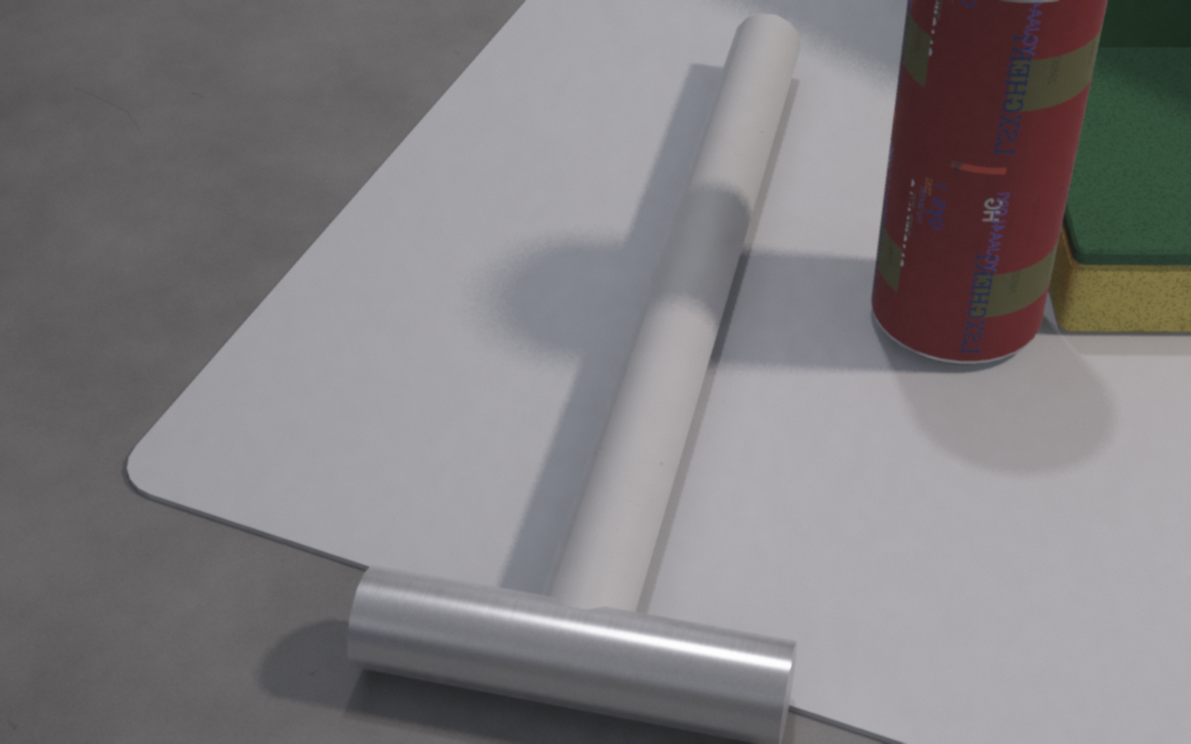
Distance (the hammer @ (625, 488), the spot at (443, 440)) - 7.4 cm
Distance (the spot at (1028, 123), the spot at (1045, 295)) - 7.5 cm
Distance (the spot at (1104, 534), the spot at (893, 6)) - 28.2 cm
